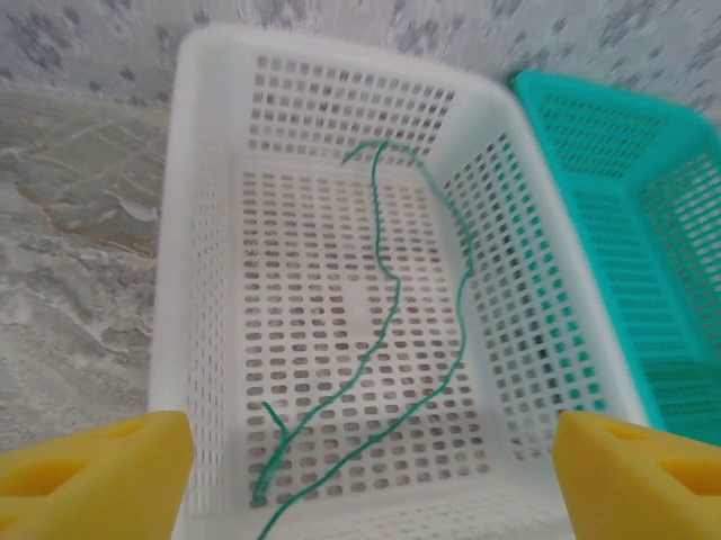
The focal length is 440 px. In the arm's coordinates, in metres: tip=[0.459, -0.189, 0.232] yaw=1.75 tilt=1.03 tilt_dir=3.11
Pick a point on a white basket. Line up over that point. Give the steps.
White basket: at (274, 291)
Where the gripper would land: (259, 502)
Gap right in the image ≈ -0.006 m, after correcting for the viewing angle (in raw pixels, the point is right of the landing spot)
Gap up in the image ≈ 0.139 m
Image right, in the arm's axes = (cos(yaw), sin(yaw)) = (cos(1.75), sin(1.75)) = (-0.178, 0.984)
Image up, in the arm's axes = (-sin(yaw), cos(yaw)) = (-0.984, -0.178)
Move = gap right × image right + gap up × image up = -0.006 × (-0.178, 0.984) + 0.139 × (-0.984, -0.178) = (-0.136, -0.031) m
Target = tip + move = (0.459, -0.189) + (-0.136, -0.031) = (0.323, -0.220) m
Distance to move = √((-0.136)² + (-0.031)²) = 0.139 m
Lined up before the move (within 0.02 m)? 0.139 ≥ 0.02, so no
